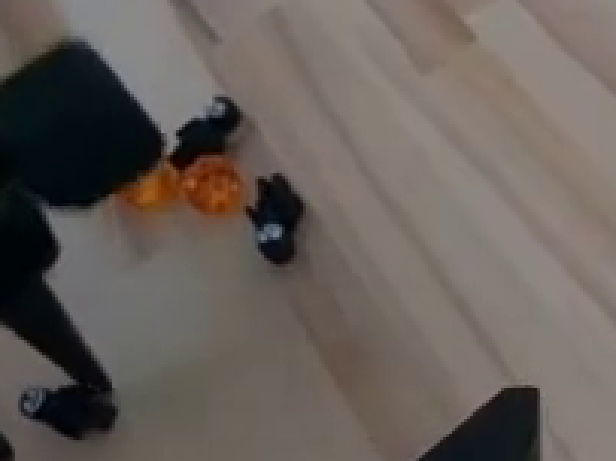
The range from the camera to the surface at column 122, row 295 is 41.0 centimetres.
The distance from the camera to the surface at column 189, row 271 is 40.3 centimetres.
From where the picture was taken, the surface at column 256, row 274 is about 38.9 centimetres away.
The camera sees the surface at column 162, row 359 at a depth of 38.8 centimetres.
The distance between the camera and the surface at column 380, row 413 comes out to 33.8 centimetres.
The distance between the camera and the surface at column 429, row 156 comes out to 38.2 centimetres.
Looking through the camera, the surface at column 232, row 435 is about 36.0 centimetres away.
